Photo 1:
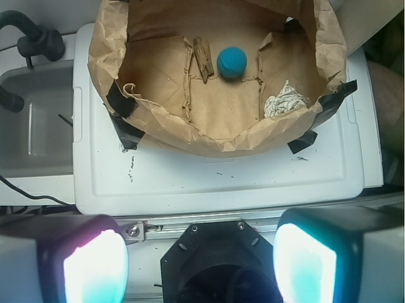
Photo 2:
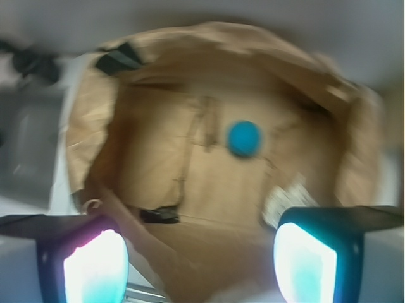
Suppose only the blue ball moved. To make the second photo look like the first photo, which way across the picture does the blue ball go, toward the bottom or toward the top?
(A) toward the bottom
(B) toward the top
B
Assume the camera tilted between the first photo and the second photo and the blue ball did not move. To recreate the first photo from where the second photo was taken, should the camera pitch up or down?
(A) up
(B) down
B
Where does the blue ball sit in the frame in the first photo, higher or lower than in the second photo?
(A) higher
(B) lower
A
